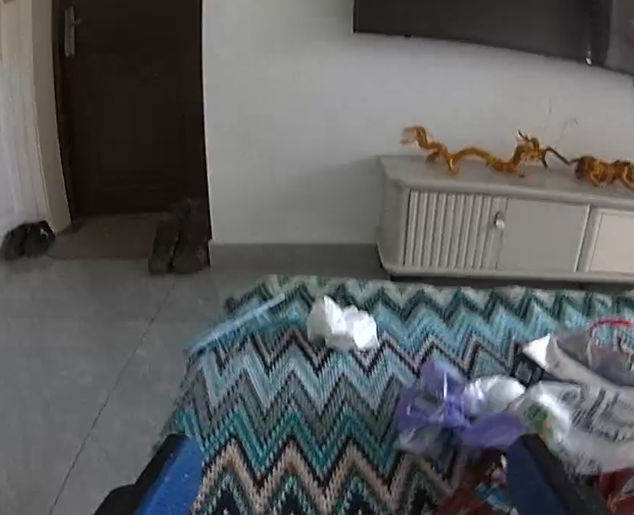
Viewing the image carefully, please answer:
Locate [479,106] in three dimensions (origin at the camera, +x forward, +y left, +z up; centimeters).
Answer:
(142.3, -52.0, 50.6)

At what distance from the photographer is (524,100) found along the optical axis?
140.7 centimetres

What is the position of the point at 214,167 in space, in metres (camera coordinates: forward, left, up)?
(1.600, 0.357, 0.319)

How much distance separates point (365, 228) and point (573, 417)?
4.500ft

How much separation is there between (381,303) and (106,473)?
2.393 ft

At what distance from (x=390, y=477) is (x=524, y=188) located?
1196 millimetres

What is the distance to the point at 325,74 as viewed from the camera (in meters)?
1.430

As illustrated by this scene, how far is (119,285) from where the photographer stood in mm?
1622

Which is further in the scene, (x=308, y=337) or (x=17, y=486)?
(x=17, y=486)

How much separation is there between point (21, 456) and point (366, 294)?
3.008 feet

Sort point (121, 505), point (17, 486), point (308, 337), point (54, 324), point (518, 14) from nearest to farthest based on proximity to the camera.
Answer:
1. point (121, 505)
2. point (308, 337)
3. point (17, 486)
4. point (518, 14)
5. point (54, 324)

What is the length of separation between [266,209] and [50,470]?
109.4 centimetres

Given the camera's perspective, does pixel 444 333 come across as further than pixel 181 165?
No

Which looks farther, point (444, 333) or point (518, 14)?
point (518, 14)

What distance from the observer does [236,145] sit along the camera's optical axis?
1557 millimetres

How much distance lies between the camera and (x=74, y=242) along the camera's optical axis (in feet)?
6.697

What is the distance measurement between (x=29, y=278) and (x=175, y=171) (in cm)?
85.8

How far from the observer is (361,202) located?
158.6cm

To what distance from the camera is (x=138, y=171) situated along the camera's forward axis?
2.207 m

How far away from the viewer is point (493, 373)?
38.3cm

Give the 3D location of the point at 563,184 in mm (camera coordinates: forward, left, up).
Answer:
(1333, -772, 249)

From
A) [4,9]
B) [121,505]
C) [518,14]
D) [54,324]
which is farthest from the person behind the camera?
[4,9]

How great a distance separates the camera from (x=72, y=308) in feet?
4.867
